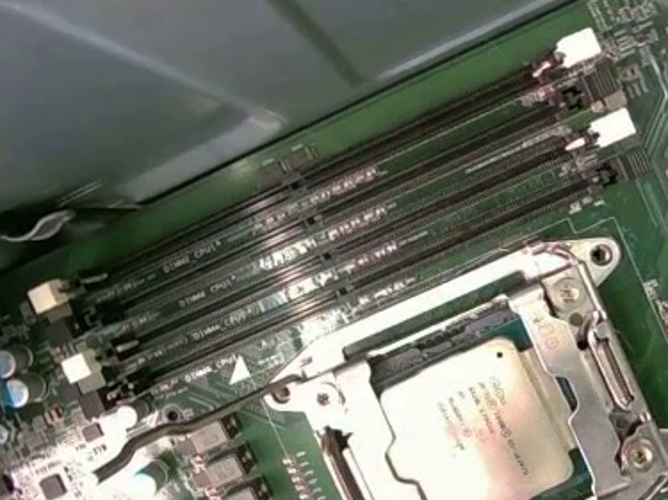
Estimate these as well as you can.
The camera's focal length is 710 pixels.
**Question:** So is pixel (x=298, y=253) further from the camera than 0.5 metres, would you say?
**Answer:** Nope

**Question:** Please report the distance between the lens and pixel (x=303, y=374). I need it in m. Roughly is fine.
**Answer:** Around 0.19 metres

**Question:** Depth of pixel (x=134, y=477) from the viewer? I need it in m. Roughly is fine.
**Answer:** Around 0.20 metres

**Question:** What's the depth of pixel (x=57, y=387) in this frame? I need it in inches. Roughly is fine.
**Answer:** Around 8 inches

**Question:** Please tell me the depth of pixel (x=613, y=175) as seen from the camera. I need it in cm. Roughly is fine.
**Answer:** Around 16 centimetres

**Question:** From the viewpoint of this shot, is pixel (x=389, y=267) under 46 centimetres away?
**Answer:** Yep

